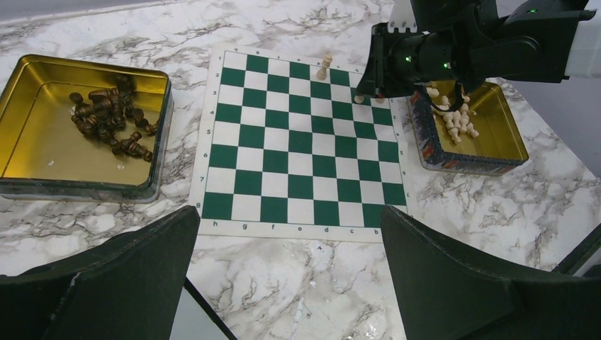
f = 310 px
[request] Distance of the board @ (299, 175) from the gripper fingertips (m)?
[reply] 0.30
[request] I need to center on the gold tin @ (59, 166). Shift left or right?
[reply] left
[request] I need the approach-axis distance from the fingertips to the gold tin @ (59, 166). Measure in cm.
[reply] 17
